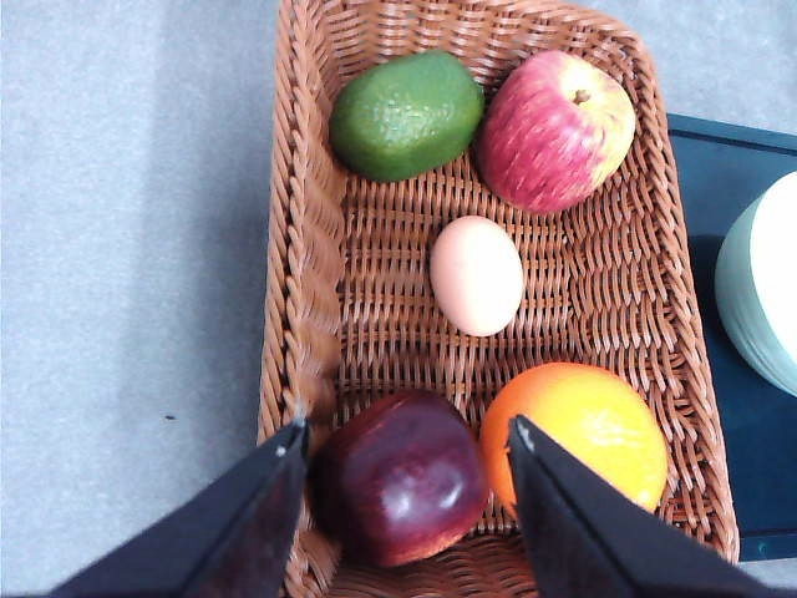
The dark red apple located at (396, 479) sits 20.1 centimetres from the camera.
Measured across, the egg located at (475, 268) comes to 4.4 centimetres.
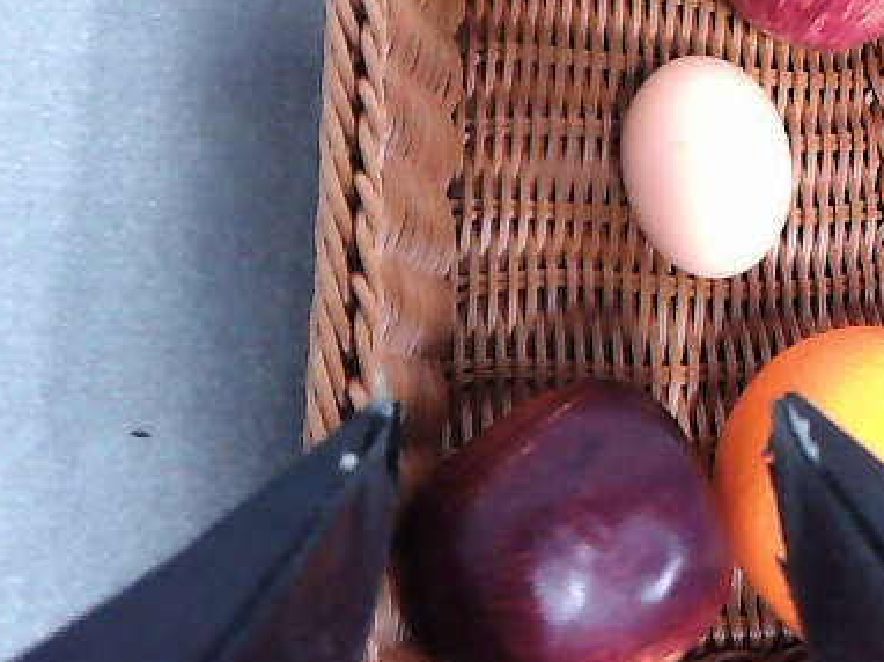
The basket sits 27.6 centimetres from the camera.
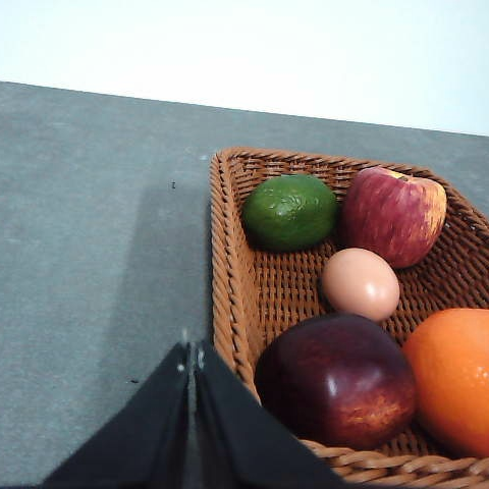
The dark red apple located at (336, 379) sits 18.8 centimetres from the camera.
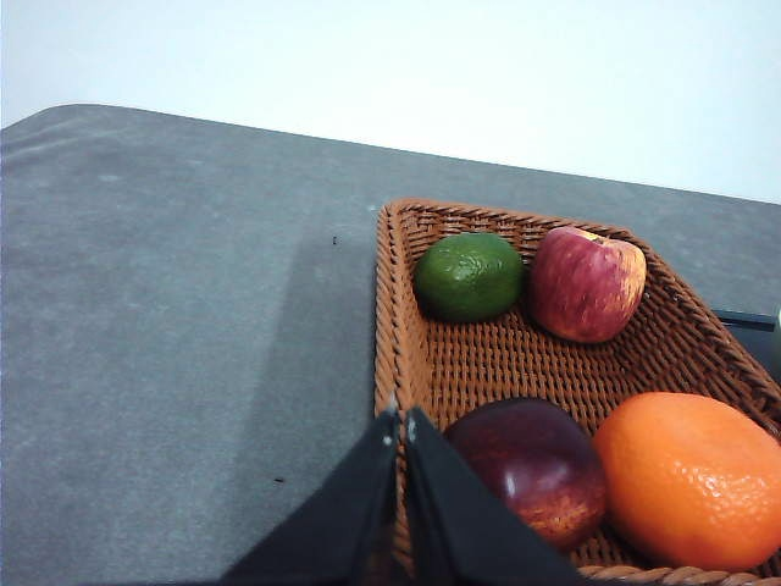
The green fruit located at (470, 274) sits 33.7 centimetres from the camera.
